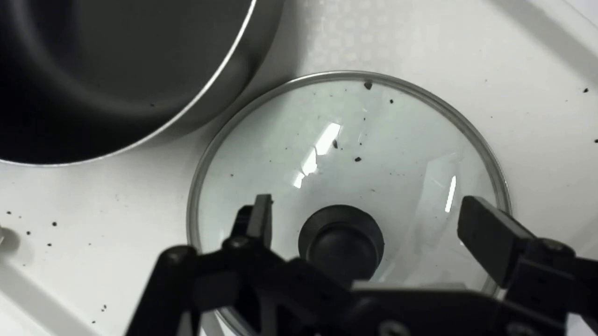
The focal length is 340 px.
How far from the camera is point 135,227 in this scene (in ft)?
0.994

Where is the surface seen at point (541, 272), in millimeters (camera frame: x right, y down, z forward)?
(67, 29, 95)

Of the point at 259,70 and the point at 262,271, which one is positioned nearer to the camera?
the point at 262,271

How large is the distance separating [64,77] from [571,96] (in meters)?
0.393

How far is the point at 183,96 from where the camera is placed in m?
0.279

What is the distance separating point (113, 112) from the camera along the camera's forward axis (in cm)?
28.6

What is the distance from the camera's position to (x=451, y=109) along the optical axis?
0.255 meters

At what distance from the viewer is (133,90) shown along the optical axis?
28.4 cm

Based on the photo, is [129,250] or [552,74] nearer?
[552,74]

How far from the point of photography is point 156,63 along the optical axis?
0.279m

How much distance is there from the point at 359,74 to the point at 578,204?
18.9cm

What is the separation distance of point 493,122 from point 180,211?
0.855ft

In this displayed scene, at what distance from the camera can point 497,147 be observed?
0.257 meters

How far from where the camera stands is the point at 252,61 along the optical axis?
21.8cm

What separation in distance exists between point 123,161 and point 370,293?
0.268 meters

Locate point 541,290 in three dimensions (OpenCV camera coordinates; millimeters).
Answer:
(62, 31, 88)

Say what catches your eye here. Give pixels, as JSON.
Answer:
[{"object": "knob", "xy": [344, 249]}]

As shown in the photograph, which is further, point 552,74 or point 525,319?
point 552,74
